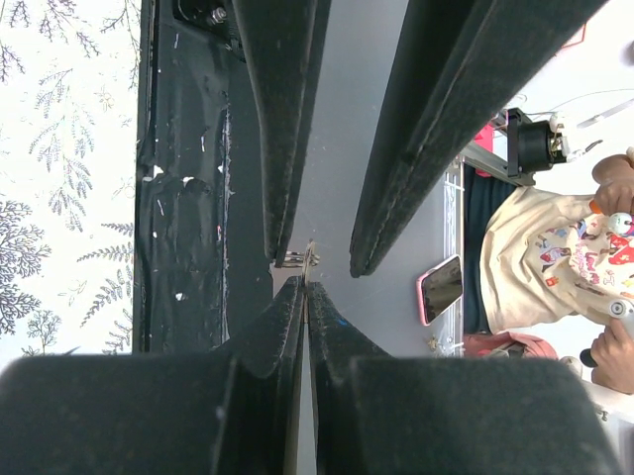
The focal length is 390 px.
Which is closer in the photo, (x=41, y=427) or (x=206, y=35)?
(x=41, y=427)

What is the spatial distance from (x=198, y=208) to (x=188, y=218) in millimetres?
12

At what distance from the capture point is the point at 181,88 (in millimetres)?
308

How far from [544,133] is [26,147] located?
91.0cm

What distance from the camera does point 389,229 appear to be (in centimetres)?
8.8

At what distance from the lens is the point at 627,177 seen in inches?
31.16

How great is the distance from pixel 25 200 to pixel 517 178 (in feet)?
3.008

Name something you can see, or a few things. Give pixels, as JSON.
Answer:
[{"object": "small metal key", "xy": [302, 259]}]

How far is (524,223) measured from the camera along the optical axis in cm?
93.5

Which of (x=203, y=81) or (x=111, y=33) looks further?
(x=203, y=81)

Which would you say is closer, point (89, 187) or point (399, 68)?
point (399, 68)

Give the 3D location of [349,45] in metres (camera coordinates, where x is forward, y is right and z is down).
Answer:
(0.466, 0.048, -0.237)

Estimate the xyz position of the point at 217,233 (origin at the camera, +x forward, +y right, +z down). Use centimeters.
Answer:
(33.1, -7.8, -0.7)

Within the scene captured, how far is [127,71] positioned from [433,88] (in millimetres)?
278

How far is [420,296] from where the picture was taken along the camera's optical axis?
0.579m

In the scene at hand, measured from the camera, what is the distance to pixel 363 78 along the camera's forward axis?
0.486 meters

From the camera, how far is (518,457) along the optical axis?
1.14 inches

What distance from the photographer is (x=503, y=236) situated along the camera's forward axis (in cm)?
93.6
